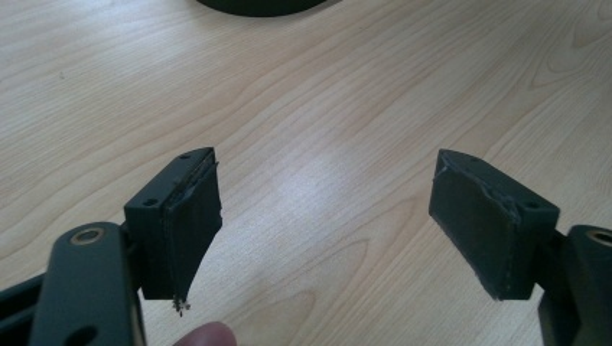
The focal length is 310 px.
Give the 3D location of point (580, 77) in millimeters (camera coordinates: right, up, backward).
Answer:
(214, 75, -242)

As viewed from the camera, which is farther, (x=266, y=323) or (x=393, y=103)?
(x=393, y=103)

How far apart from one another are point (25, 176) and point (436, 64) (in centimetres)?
27.6

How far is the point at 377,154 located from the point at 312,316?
10.1 cm

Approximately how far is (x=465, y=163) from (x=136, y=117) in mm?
187

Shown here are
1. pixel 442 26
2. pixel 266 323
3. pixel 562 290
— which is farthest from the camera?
pixel 442 26

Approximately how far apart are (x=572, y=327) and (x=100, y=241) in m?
0.101

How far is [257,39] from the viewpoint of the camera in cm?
23.5

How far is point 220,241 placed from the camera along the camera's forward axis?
163 mm

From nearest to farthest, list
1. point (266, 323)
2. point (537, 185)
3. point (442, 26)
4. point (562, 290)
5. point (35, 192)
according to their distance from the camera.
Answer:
point (562, 290) → point (266, 323) → point (35, 192) → point (537, 185) → point (442, 26)

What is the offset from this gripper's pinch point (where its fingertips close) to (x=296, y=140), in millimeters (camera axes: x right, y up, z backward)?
(-11, 16, -88)

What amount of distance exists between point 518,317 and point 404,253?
62 mm

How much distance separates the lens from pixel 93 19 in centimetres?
23.3

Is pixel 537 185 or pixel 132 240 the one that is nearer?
pixel 132 240

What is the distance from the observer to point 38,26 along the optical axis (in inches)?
8.86

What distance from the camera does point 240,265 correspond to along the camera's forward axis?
0.158m

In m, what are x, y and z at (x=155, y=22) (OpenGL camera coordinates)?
(-0.115, 0.115, -0.236)

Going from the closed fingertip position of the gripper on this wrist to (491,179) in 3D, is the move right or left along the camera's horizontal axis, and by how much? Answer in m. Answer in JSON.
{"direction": "right", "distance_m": 0.047}

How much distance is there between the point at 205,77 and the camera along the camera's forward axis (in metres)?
0.214

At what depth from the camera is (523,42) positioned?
0.843 ft

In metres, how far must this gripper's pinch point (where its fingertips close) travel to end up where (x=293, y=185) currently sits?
0.075

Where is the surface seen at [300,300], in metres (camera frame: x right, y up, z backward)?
(-0.003, -0.062, -0.152)

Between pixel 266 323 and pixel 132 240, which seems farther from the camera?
pixel 266 323

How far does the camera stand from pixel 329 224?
0.562 feet

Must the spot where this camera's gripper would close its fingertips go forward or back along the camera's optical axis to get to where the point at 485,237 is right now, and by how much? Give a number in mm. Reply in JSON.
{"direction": "back", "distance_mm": 24}

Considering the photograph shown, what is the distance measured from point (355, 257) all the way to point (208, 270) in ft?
0.247

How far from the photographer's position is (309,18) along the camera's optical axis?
252 millimetres
